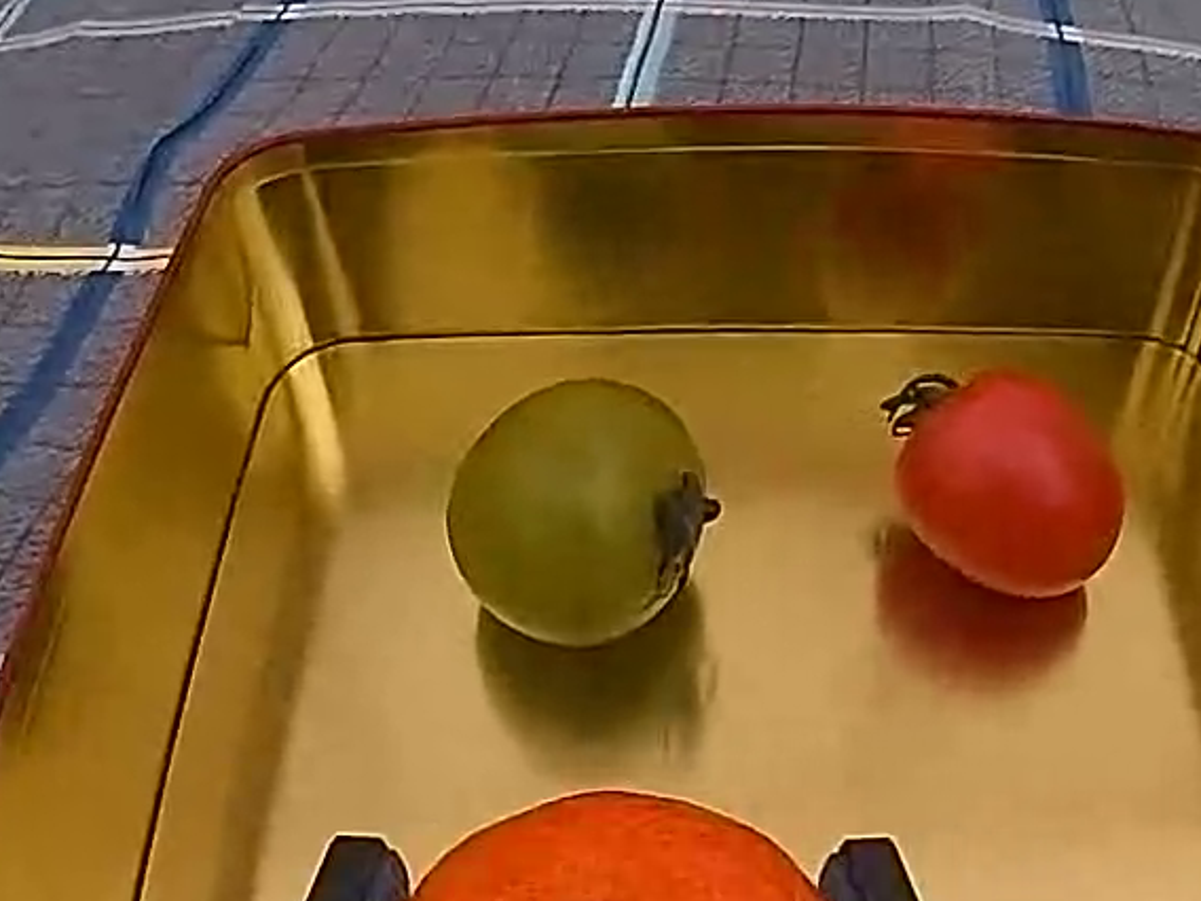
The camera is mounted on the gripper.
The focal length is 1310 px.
gripper opening for the green fruit at 582,504 (m): 0.037
distance from the red fruit at 1005,474 to the green fruit at 582,504 (m): 0.060
